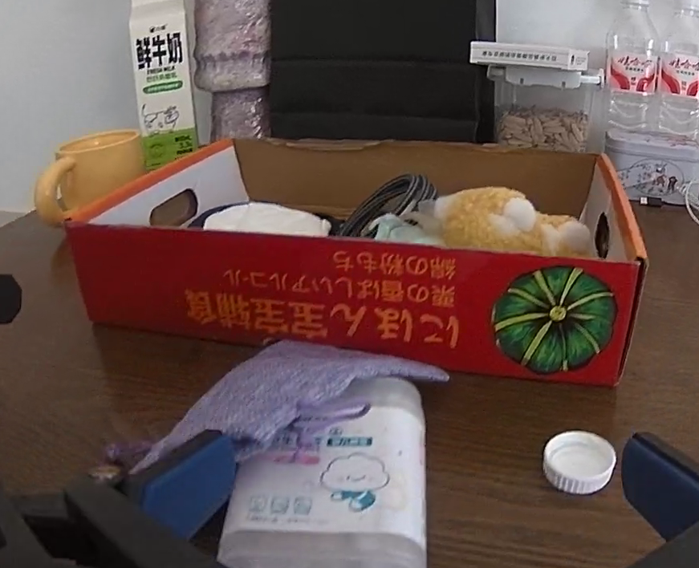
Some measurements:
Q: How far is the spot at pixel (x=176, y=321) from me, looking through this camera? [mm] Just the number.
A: 343
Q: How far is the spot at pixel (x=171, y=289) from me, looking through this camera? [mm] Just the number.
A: 333
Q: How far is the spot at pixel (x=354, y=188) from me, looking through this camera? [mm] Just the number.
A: 515
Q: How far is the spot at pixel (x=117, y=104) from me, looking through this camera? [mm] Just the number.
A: 942
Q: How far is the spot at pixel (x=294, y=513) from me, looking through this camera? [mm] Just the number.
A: 168
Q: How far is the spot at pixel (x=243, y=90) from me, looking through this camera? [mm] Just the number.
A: 722
